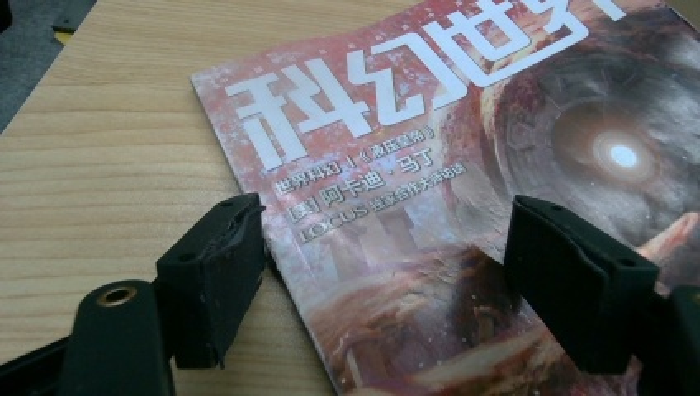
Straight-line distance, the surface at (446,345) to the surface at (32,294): eleven centimetres.
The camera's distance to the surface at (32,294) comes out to ten centimetres.
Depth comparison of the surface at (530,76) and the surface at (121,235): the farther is the surface at (530,76).
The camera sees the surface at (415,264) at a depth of nine centimetres.
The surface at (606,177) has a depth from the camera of eleven centimetres.
